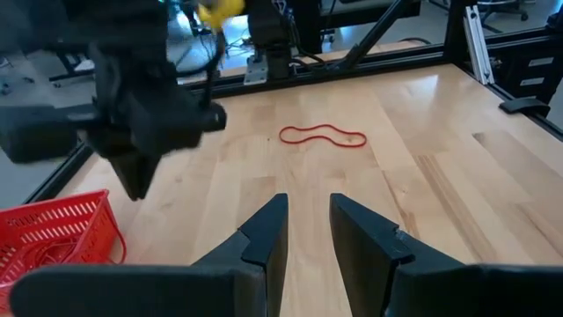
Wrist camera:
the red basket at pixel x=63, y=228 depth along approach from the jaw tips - 8.0 in.
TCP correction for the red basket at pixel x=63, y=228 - Left 11.2 in / down 5.6 in.
